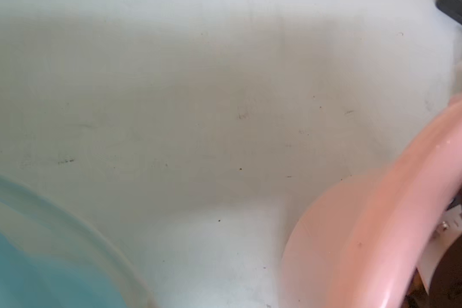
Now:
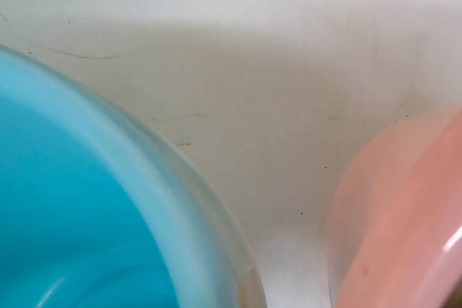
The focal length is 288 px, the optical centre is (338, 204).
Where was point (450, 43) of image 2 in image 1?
[357, 29]
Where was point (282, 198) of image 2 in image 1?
[196, 208]
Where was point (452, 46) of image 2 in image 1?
[359, 32]
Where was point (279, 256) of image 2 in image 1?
[200, 269]
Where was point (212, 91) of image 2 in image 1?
[96, 96]
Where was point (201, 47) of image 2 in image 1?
[73, 43]
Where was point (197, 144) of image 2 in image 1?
[84, 159]
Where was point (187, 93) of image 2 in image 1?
[62, 101]
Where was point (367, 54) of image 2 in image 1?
[274, 44]
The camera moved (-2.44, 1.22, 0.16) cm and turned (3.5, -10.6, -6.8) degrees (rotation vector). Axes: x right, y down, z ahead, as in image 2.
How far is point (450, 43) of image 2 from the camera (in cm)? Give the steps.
Same point in image 1: (357, 29)
Lens distortion: small, but non-square pixels can throw off triangulation
Depth by eye ≈ 34.3 cm
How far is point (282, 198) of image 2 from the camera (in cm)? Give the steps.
Same point in image 1: (196, 208)
Lens distortion: small
With the camera's turn undone = (196, 208) rotated by (-3.5, 10.6, 6.8) degrees = (257, 212)
Shift in x = 257 - 282 = -25 px
Pixels from centre = 257 - 338 = -81 px
Depth = (focal length * move right - pixels from centre * move ahead) / shift = (288 * (-2.44) - (-81) * 0.16) / (-25) = (-702.72 - (-12.96)) / (-25) = -689.76 / (-25) = 27.6 cm
